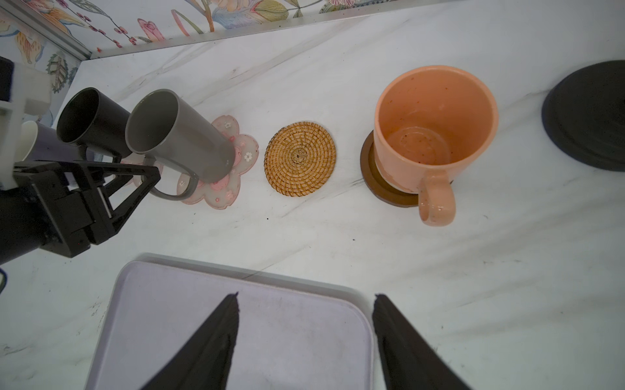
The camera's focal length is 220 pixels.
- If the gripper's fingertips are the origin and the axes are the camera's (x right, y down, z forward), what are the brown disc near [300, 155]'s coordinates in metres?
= (-0.007, -0.093, 0.217)
